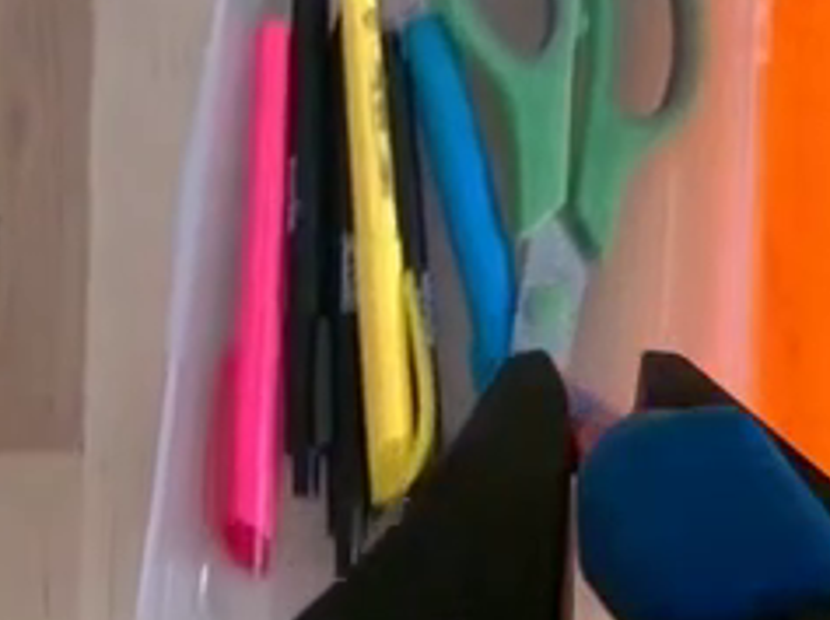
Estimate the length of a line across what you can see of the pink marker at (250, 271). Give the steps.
True size ≈ 13.1 cm
Endpoints: (242, 565), (258, 33)
Size in pixels = sqrt((258 - 242)^2 + (565 - 33)^2) = 532 px
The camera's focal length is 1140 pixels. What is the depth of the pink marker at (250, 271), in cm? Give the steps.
Distance = focal length * true size / size in pixels = 1140 * 13.1 / 532 = 28.1 cm
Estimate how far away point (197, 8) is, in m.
0.30
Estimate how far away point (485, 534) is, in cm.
6.9
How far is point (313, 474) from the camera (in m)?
0.27
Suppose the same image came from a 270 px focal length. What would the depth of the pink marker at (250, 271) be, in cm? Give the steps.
Distance = focal length * true size / size in pixels = 270 * 13.1 / 532 = 6.6 cm
